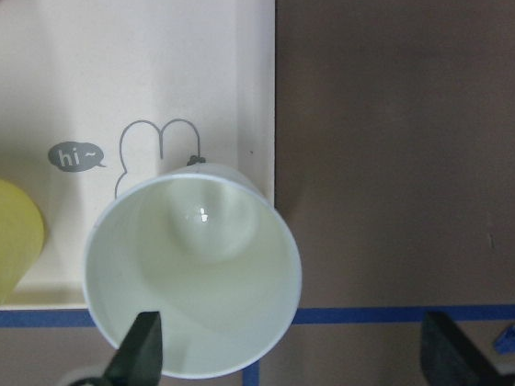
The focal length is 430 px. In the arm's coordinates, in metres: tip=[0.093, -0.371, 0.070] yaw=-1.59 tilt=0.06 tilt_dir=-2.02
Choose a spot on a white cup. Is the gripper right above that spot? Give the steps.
White cup: pixel (191, 247)
Going straight down, the gripper lands at: (295, 320)
Error right in the picture ≈ -0.048 m
Error up in the picture ≈ 0.004 m
Picture right, in the arm's axes = (cos(yaw), sin(yaw)) = (cos(-1.59), sin(-1.59)) = (-0.019, -1.000)
Picture up, in the arm's axes = (-sin(yaw), cos(yaw)) = (1.000, -0.019)
Move = error right · picture right + error up · picture up = -0.048 · (-0.019, -1.000) + 0.004 · (1.000, -0.019) = (0.005, 0.048) m
Target = tip + move = (0.093, -0.371) + (0.005, 0.048) = (0.098, -0.323) m
Distance to move = √(0.005² + 0.048²) = 0.048 m
Lined up (within 0.02 m)? 0.048 ≥ 0.02, so no
